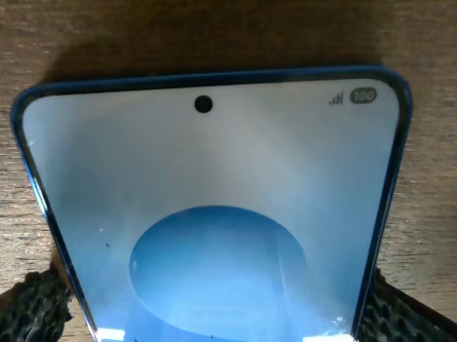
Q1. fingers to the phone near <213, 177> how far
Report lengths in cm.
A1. 4.2 cm

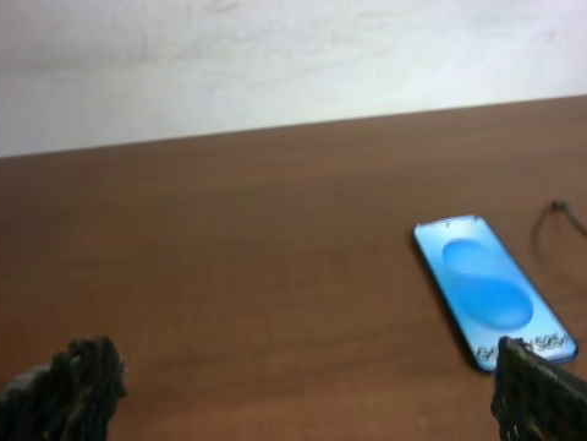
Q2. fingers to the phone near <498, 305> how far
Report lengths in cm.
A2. 27.0 cm

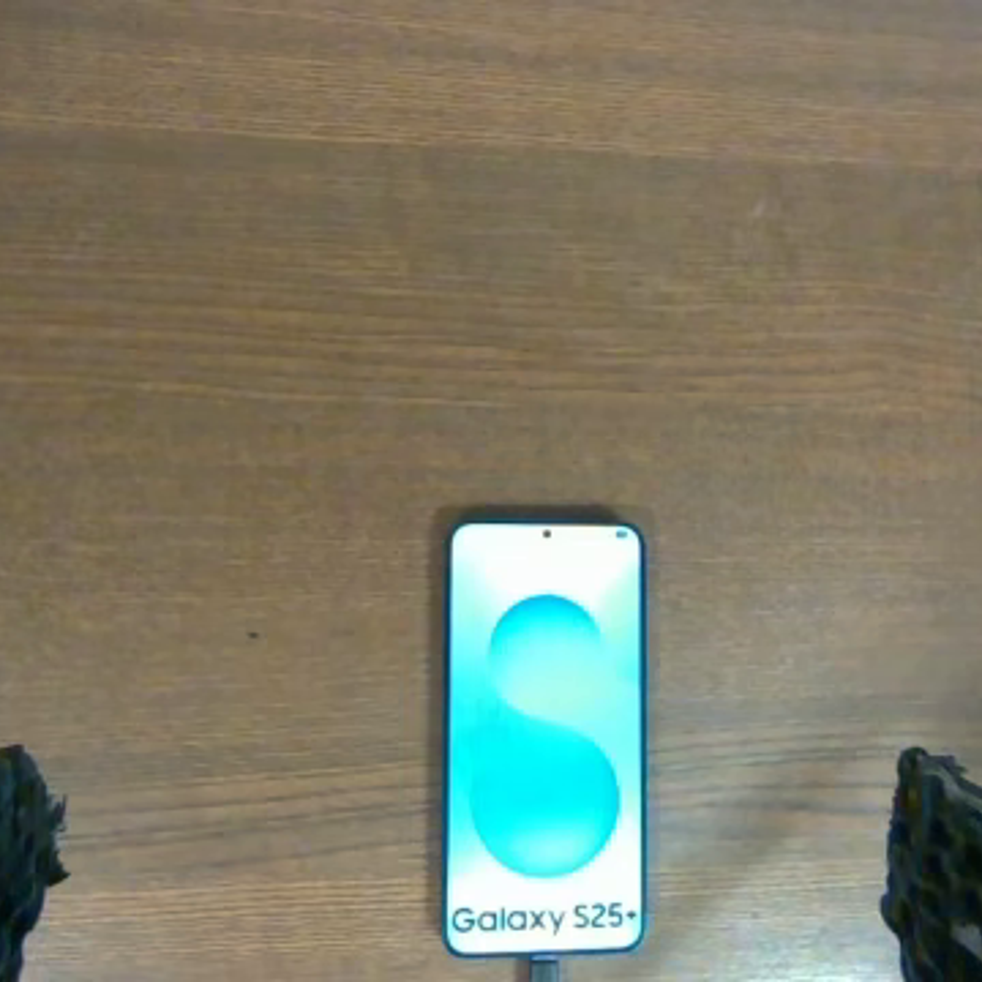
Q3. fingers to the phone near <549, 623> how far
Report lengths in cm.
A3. 23.8 cm

